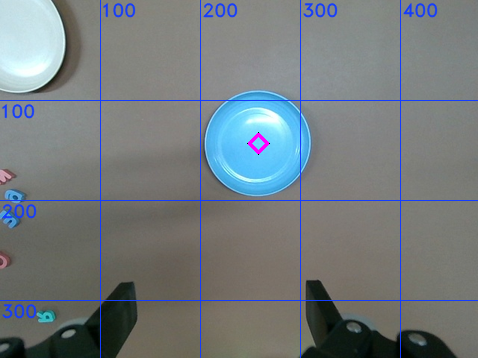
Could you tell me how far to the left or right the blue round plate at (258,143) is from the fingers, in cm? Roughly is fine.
Right 5 cm.
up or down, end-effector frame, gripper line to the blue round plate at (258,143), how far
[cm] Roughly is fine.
Up 8 cm.
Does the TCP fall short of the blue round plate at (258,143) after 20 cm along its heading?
Yes.
